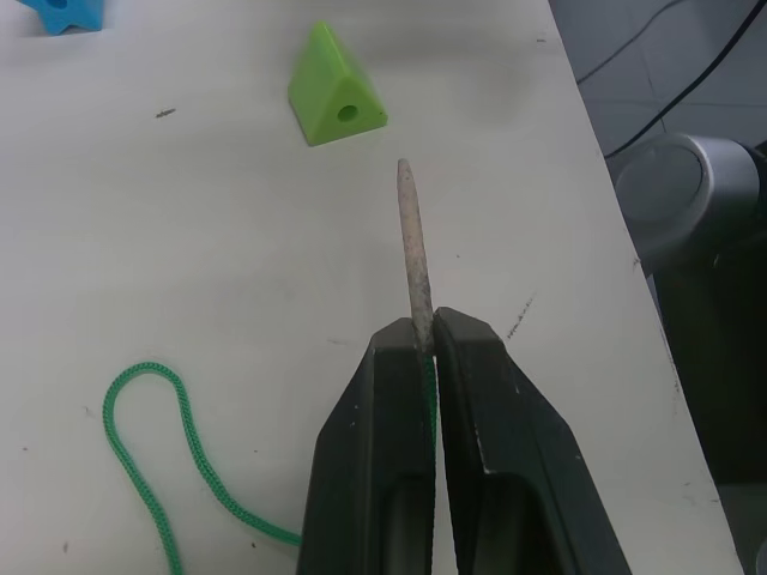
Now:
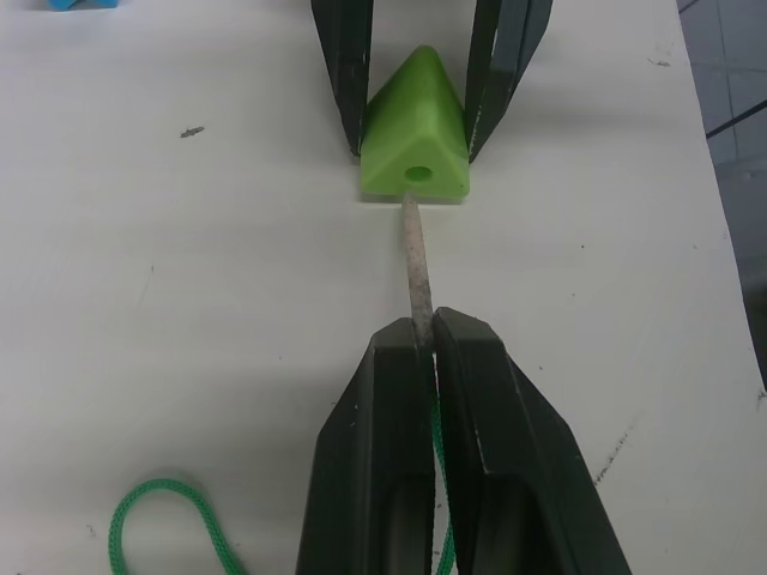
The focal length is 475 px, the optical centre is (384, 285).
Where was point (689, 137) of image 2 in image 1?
[564, 88]
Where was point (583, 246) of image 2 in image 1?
[485, 168]
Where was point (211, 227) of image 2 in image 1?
[183, 177]
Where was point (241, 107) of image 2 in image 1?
[205, 92]
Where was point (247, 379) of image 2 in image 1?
[216, 282]
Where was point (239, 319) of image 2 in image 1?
[208, 240]
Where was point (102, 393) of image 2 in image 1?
[95, 304]
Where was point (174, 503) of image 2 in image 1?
[158, 381]
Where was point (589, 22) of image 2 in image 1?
[480, 16]
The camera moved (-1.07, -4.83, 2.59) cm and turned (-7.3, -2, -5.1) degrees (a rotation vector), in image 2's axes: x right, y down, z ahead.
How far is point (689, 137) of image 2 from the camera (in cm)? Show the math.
Match in image 1: (564, 88)
Lens distortion: small
Without the rotation = (564, 88) rotated by (7.3, 2, 5.1) degrees = (616, 28)
Shift in y = 28 − 137 = -109 px
Pixels from centre = 28 − 285 = -257 px
Depth = (focal length × move down − pixels from centre × move ahead) / shift = (475 × (-4.83) − (-257) × 2.59) / (-109) = (-2294.25 − (-665.63)) / (-109) = -1628.62 / (-109) = 14.9 cm
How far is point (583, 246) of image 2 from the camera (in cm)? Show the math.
Match in image 1: (485, 168)
Lens distortion: small
Without the rotation = (485, 168) rotated by (7.3, 2, 5.1) degrees = (520, 111)
Shift in y = 111 − 246 = -135 px
Pixels from centre = 111 − 285 = -174 px
Depth = (focal length × move down − pixels from centre × move ahead) / shift = (475 × (-4.83) − (-174) × 2.59) / (-135) = (-2294.25 − (-450.66)) / (-135) = -1843.59 / (-135) = 13.7 cm
